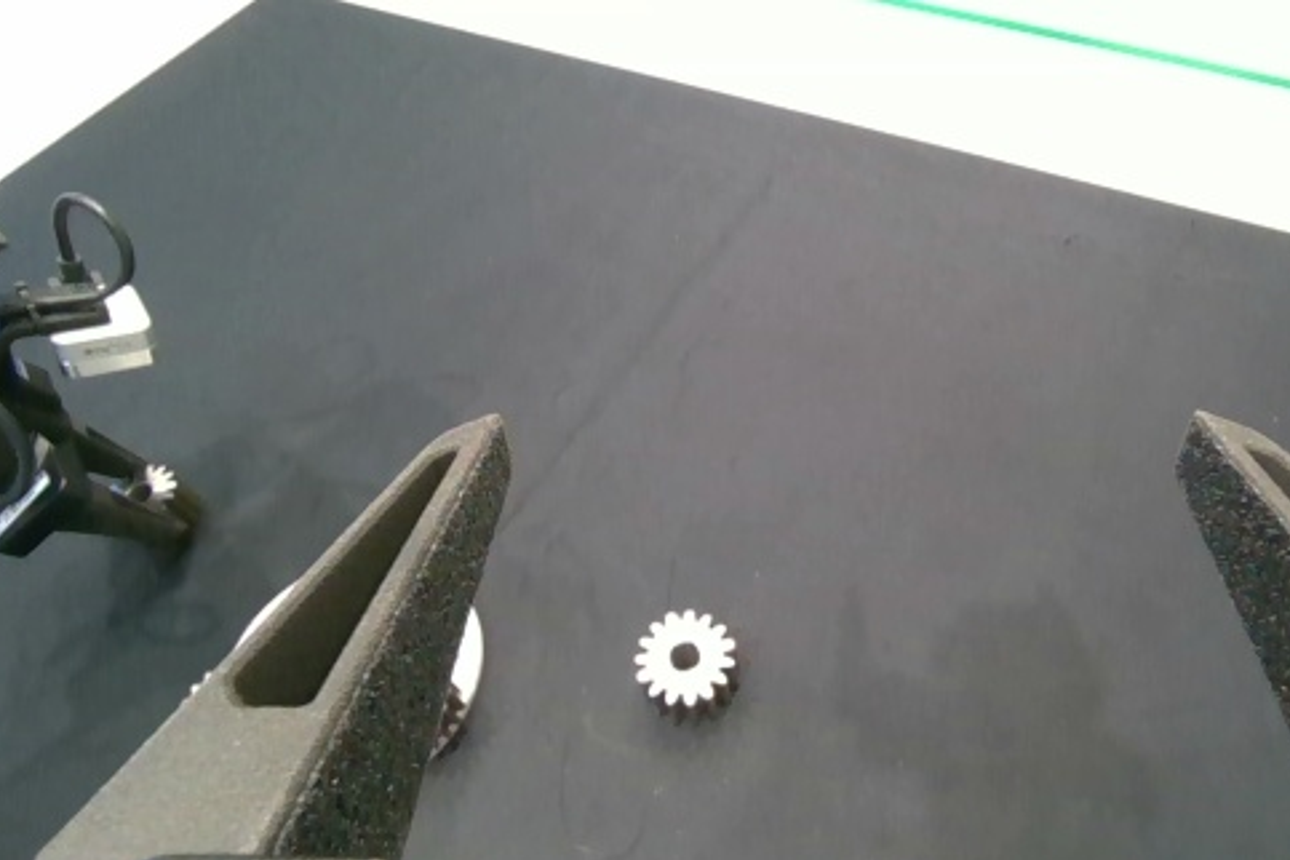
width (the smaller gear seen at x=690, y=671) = 4.8 centimetres
